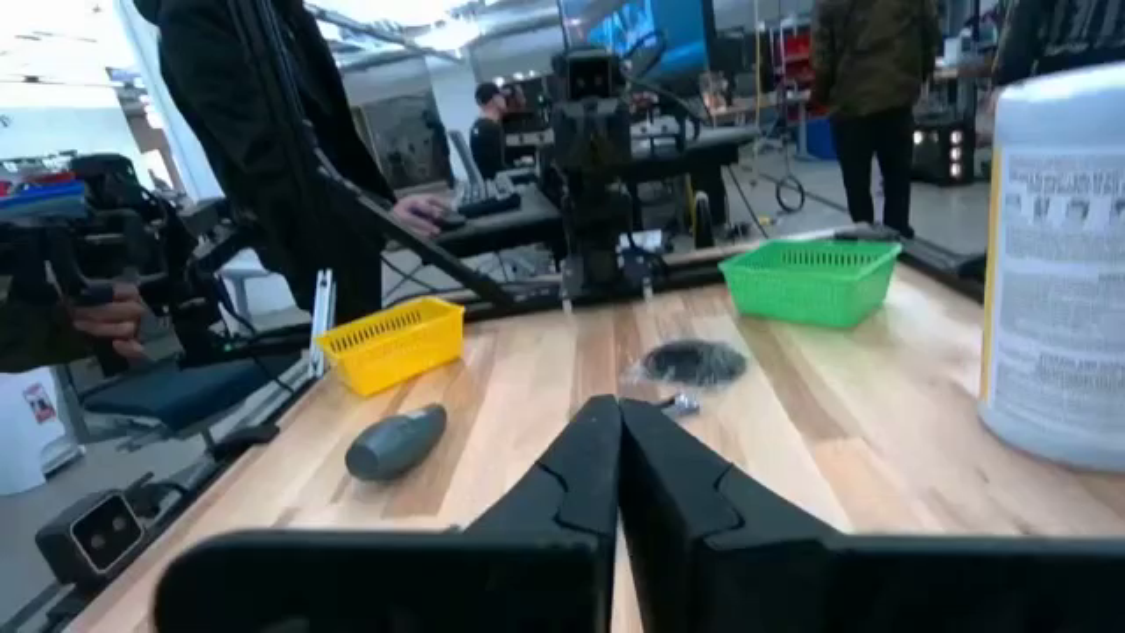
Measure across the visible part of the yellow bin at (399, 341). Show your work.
True size ≈ 14.7 cm
Opposite edges: (336, 368), (463, 315)
Apparent size = √((463 − 336)² + (368 − 315)²) = 138 px
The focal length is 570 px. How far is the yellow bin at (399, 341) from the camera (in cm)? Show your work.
Depth = focal length × true size ÷ apparent size = 570 × 14.7 ÷ 138 = 60.7 cm
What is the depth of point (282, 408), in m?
0.625
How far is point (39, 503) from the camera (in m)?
2.251
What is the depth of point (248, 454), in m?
0.540
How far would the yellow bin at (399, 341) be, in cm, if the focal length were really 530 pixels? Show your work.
Depth = focal length × true size ÷ apparent size = 530 × 14.7 ÷ 138 = 56.5 cm
